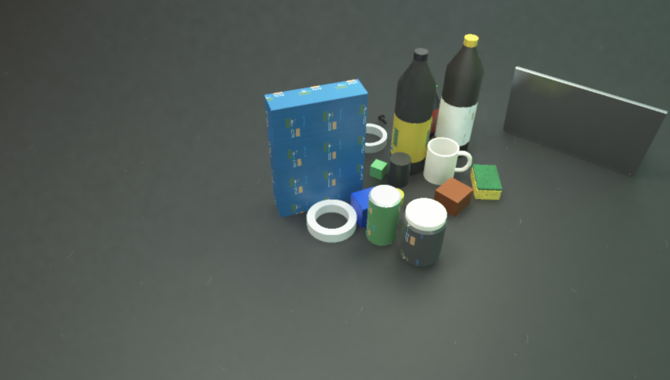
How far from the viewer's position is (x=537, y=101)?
4.292 feet

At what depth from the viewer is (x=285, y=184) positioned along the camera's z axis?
3.713ft

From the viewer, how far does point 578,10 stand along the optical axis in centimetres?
204.1

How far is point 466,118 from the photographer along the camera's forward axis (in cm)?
127.2

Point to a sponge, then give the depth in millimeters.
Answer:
[486, 182], 1232 millimeters

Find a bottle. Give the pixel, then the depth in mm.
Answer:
[461, 94], 1226 mm

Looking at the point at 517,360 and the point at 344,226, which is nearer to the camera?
the point at 517,360

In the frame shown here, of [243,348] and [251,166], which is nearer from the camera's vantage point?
[243,348]

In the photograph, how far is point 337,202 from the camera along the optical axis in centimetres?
119.4

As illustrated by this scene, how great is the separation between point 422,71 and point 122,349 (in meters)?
0.81

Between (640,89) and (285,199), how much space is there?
46.60 inches

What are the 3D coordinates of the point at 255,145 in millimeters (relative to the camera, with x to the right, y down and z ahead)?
(-207, -116, 1387)

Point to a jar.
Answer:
(423,232)

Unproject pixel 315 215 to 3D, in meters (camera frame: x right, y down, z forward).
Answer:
(-0.043, 0.057, 1.178)

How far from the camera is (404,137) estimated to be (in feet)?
4.04

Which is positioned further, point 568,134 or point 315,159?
point 568,134

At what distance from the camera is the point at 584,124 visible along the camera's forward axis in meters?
1.28

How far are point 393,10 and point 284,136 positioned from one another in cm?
117.6

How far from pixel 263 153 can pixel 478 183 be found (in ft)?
1.78

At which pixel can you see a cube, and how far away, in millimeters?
(378, 169), 1273 millimeters

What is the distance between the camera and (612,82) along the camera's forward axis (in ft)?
5.39
